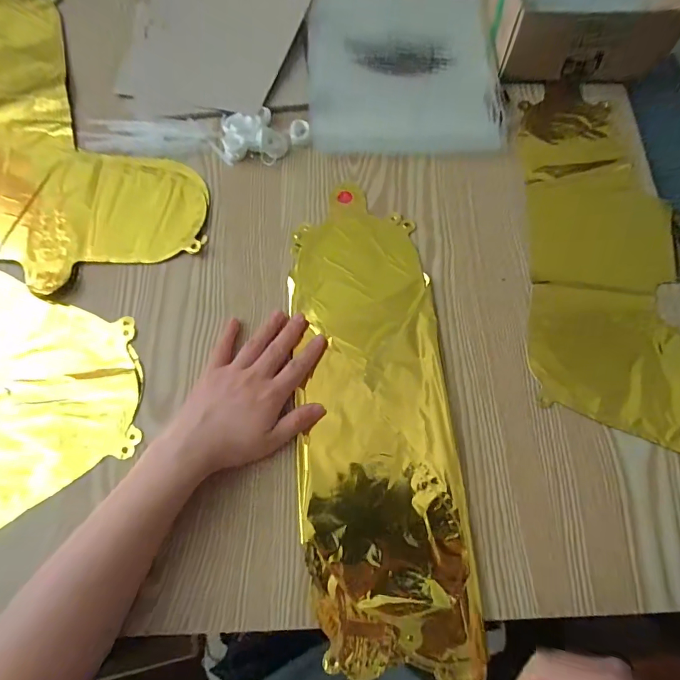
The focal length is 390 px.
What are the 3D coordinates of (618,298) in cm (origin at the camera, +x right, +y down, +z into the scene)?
(27.3, -3.9, 37.3)

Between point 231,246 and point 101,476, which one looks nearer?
point 101,476

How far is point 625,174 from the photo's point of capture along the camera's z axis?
1.375ft

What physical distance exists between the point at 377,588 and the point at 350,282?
268mm

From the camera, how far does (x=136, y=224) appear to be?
41.4cm

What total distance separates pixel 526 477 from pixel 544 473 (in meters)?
0.016

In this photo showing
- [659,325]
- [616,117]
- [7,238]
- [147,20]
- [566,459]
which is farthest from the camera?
[147,20]

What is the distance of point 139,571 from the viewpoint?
265 millimetres

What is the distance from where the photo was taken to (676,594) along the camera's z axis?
0.279 meters

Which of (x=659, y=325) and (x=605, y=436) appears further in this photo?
(x=659, y=325)

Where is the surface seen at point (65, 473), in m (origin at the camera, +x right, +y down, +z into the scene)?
(-0.230, 0.114, 0.329)

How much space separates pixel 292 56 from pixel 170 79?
15.0 centimetres

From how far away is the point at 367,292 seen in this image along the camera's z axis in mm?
382

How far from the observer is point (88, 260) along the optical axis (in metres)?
0.399

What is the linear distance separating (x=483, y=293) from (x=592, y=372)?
12.3cm

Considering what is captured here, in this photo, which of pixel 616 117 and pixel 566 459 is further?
pixel 616 117

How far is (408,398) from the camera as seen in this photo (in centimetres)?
33.8

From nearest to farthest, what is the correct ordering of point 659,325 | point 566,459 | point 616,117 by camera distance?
1. point 566,459
2. point 659,325
3. point 616,117

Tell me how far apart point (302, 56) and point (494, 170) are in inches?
10.30

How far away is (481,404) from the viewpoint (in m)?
0.338

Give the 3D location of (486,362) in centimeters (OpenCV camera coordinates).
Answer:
(13.5, 2.2, 35.2)

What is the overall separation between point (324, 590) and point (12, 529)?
257mm

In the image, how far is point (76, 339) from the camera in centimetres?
36.2
